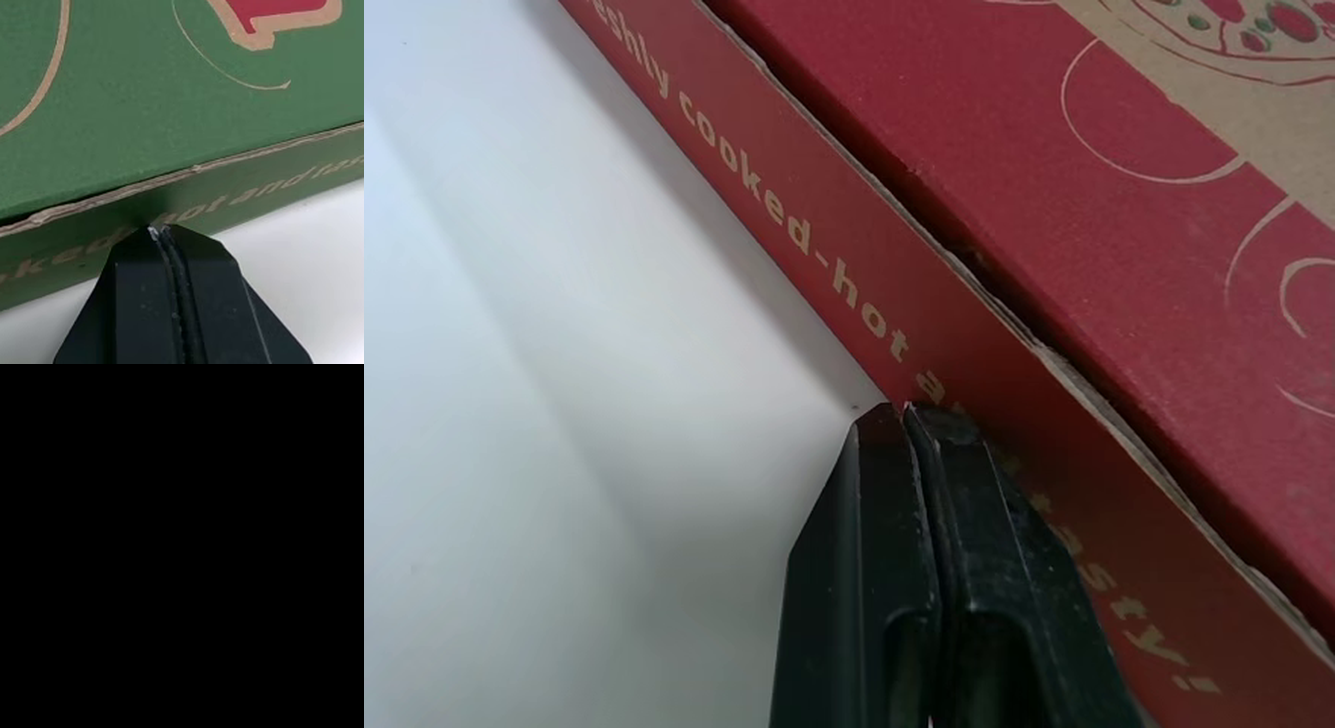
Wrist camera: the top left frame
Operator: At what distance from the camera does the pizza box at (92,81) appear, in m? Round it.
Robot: 0.09
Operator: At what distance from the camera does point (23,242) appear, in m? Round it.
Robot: 0.08
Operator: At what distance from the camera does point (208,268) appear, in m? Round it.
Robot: 0.08
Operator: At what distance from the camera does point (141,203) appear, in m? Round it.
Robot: 0.09
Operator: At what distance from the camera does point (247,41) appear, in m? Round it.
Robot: 0.11
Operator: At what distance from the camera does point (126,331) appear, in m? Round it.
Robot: 0.07
